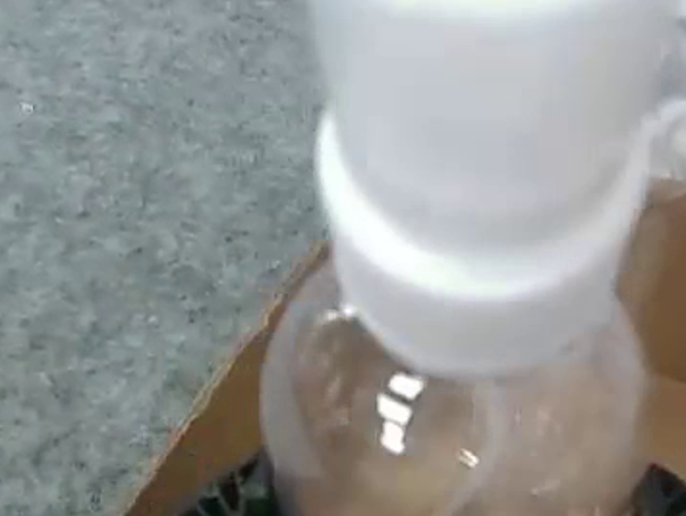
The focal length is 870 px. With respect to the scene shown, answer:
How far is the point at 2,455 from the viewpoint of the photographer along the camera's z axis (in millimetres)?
228

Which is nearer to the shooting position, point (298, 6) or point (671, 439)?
point (671, 439)

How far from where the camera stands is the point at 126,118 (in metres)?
0.317

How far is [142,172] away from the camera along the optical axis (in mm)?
298

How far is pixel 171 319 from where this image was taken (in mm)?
256

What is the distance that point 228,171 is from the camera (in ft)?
0.980

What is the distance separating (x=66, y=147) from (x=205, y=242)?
6.8cm

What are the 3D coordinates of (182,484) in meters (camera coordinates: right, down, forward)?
(-0.034, 0.048, 0.187)

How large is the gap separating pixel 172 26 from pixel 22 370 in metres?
0.164

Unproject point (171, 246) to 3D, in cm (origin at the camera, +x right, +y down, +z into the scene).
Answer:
(-5.3, -0.3, 27.6)

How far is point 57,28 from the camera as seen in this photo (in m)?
0.353

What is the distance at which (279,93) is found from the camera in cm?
32.7

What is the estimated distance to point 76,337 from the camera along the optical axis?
0.253 metres

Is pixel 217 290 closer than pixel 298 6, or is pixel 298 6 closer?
pixel 217 290

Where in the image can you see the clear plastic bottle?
(451, 515)

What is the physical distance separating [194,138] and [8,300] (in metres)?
0.086

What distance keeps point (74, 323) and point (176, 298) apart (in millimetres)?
29
